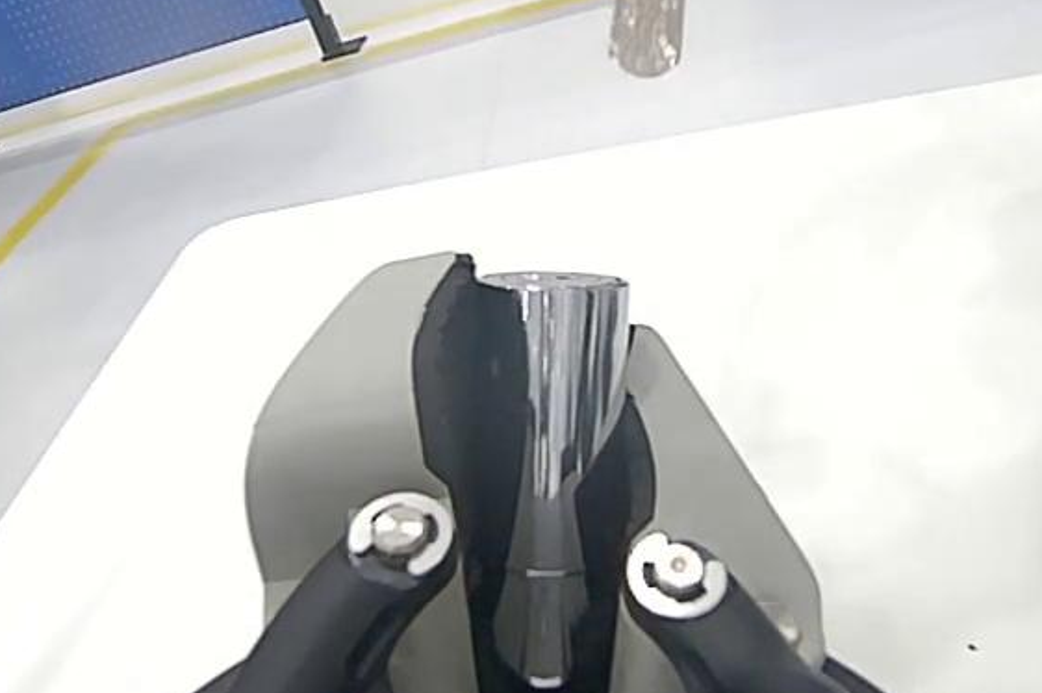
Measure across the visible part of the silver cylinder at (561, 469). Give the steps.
Physical size ≈ 4.7 cm
Endpoints: (558, 274), (566, 676)
Size in pixels = √((566 - 558)² + (676 - 274)²) = 402 px
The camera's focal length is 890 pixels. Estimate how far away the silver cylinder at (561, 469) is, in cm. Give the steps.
Distance = focal length × physical size / size in pixels = 890 × 4.7 / 402 = 10.4 cm
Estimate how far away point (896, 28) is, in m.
2.005
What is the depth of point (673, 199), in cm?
48.1
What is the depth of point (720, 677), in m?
0.078
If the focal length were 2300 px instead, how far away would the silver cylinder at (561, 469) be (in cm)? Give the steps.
Distance = focal length × physical size / size in pixels = 2300 × 4.7 / 402 = 26.9 cm
